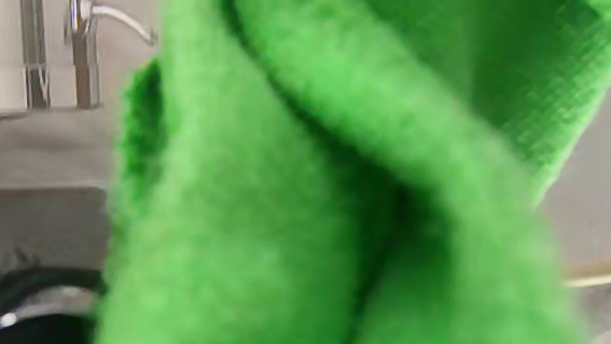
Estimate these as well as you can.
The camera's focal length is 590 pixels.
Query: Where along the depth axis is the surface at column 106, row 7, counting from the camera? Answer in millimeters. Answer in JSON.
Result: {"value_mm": 469}
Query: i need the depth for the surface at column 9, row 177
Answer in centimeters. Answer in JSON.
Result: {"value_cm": 43.7}
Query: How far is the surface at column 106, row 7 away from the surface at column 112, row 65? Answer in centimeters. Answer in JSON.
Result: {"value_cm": 4.5}
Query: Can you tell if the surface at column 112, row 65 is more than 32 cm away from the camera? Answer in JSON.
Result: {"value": true}
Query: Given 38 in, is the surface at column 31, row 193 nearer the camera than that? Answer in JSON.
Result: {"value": true}
